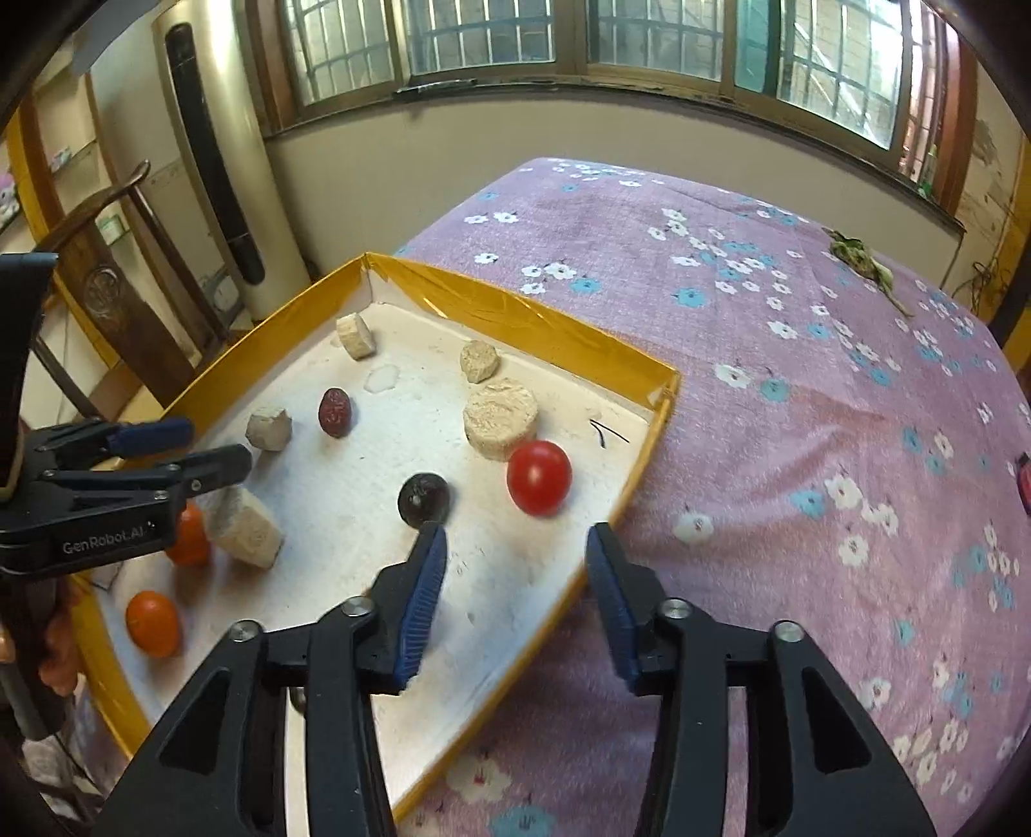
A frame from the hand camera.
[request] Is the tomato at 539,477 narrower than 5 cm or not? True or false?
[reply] True.
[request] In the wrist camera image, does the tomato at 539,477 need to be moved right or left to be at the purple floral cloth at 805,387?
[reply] Right.
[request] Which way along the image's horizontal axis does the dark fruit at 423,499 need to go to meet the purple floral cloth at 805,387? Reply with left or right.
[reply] Right.
